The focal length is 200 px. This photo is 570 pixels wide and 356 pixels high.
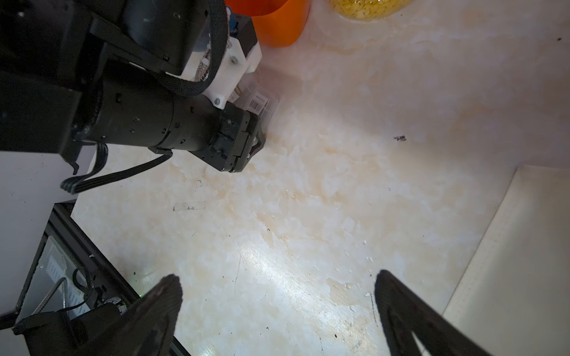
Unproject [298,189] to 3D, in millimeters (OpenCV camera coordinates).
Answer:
(29, 24, 282)

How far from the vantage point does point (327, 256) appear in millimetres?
260

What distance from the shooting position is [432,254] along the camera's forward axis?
22.3 centimetres

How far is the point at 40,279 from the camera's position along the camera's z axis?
465 millimetres

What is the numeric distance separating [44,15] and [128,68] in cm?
3.9

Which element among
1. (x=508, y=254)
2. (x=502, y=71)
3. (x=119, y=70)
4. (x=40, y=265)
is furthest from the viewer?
(x=40, y=265)

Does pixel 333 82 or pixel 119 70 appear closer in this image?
pixel 119 70

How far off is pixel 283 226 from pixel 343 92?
195 millimetres

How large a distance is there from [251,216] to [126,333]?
239 millimetres

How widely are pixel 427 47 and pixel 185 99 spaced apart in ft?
0.950

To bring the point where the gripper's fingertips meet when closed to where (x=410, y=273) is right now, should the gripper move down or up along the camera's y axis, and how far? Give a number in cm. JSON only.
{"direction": "down", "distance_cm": 5.8}

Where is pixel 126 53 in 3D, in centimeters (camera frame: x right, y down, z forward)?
(-9.3, -6.8, 12.3)

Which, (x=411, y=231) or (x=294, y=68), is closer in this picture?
(x=411, y=231)

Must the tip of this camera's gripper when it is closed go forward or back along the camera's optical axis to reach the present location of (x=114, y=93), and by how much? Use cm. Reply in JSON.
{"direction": "forward", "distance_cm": 3.2}

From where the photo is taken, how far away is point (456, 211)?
0.220 meters

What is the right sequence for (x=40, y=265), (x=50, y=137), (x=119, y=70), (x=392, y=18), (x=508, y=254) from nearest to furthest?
(x=50, y=137) → (x=119, y=70) → (x=508, y=254) → (x=392, y=18) → (x=40, y=265)

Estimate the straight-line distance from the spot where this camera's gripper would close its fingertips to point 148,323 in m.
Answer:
0.053

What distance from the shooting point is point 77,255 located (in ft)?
1.412

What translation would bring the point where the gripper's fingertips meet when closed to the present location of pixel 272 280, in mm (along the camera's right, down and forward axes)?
(-9, 93, 186)

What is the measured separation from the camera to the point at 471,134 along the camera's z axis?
0.223 m

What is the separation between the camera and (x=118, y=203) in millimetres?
404

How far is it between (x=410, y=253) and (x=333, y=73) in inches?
9.32

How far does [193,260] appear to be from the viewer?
0.329 metres

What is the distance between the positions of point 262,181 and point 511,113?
0.296 meters

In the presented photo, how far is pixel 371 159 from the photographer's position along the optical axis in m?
0.255

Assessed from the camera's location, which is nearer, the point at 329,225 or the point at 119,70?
the point at 119,70

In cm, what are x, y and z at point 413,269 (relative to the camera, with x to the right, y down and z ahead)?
(15.5, 10.4, 22.7)
